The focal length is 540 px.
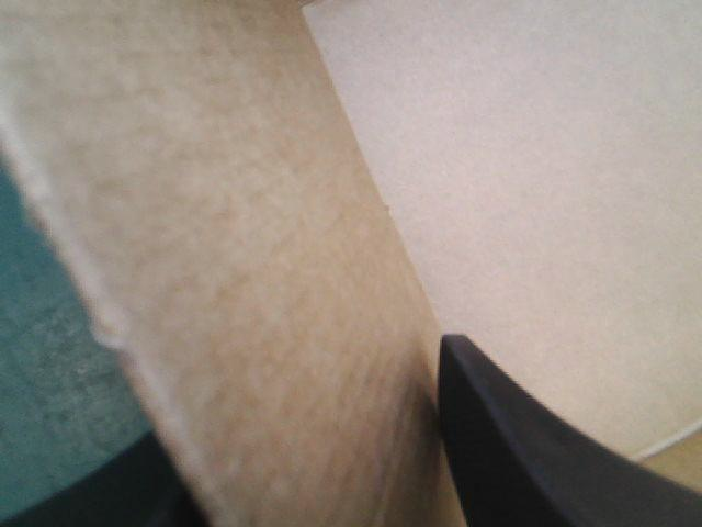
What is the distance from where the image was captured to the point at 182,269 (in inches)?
2.52

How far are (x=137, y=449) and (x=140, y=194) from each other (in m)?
0.039

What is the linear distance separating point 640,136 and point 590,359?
0.073 m

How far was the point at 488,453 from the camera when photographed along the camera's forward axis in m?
0.080

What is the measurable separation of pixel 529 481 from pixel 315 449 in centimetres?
2.8

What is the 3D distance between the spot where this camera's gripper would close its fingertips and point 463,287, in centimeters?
6.6

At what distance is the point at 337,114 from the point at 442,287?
0.210 ft

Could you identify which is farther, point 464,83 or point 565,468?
point 464,83

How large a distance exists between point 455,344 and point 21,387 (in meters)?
0.136

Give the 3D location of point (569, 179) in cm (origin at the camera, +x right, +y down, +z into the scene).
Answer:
(6.9, -1.8, 17.0)

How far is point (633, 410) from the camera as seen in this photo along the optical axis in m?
0.185

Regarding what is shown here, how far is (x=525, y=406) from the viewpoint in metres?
0.087

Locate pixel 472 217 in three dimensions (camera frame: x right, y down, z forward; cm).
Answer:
(3.9, -0.6, 17.0)

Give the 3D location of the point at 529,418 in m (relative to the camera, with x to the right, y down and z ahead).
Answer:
(0.028, 0.028, 0.083)

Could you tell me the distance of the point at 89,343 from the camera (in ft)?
0.547

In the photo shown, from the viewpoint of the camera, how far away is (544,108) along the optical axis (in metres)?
0.166

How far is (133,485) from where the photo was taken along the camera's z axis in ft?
0.222

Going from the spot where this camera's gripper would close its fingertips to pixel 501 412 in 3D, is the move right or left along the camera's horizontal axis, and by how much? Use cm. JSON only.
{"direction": "right", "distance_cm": 2.2}

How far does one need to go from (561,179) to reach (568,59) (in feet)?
0.117

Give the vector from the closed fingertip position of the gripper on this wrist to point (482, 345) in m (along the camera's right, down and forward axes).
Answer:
(0.042, 0.004, 0.057)

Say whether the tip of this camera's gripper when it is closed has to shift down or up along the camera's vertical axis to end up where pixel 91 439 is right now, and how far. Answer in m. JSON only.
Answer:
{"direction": "down", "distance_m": 0.032}

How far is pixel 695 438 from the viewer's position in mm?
185

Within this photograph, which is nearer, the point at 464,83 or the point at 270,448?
the point at 270,448

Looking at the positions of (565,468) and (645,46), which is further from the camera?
(645,46)

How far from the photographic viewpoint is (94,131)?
5.9 cm
